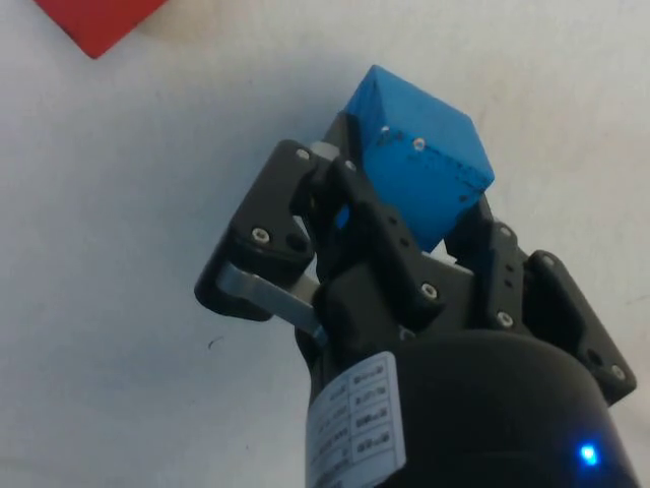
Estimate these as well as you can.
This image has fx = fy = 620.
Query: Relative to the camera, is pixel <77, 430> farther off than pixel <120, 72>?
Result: yes
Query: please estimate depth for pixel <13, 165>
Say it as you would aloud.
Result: fourteen inches
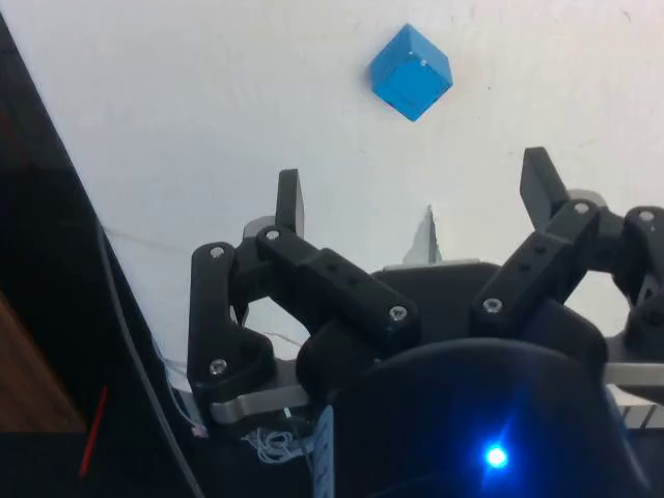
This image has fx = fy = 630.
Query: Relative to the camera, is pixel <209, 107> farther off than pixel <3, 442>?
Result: no
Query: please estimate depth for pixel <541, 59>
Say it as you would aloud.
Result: twenty-two inches
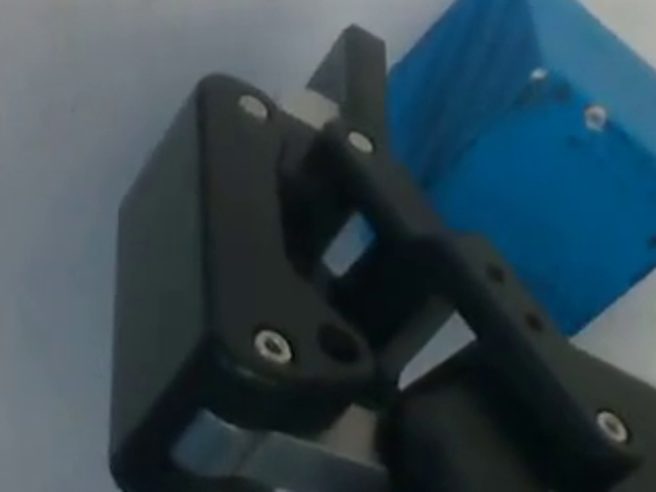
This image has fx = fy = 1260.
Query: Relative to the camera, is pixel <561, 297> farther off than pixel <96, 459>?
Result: no
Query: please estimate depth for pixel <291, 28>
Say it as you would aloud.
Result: ten inches
